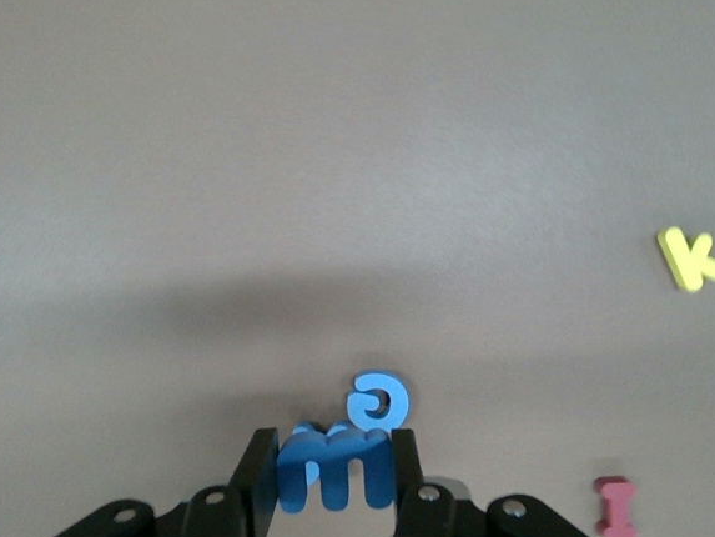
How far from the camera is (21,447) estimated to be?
0.859 feet

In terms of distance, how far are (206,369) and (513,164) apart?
0.631ft

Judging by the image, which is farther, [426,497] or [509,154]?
[509,154]

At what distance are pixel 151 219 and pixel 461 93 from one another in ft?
0.568

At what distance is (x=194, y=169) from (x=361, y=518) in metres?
0.205

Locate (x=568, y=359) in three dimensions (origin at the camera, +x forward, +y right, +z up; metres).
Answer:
(0.248, 0.110, -0.047)

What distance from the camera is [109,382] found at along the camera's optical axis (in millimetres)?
259

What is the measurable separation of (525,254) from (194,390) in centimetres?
18.9

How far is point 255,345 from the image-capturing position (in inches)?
10.03

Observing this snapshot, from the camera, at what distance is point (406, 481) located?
124mm

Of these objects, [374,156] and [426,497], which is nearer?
[426,497]

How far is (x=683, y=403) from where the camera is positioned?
24.7cm

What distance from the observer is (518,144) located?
0.806ft

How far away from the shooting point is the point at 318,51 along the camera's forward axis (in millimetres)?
248

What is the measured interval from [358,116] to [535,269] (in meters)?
0.120

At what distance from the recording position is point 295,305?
9.97 inches

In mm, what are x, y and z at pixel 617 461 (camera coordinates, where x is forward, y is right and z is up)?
(249, 137, -102)

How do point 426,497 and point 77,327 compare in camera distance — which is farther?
point 77,327

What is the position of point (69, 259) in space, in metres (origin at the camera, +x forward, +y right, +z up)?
(0.257, -0.153, 0.005)

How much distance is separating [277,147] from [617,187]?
0.576ft

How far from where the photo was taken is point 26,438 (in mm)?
261
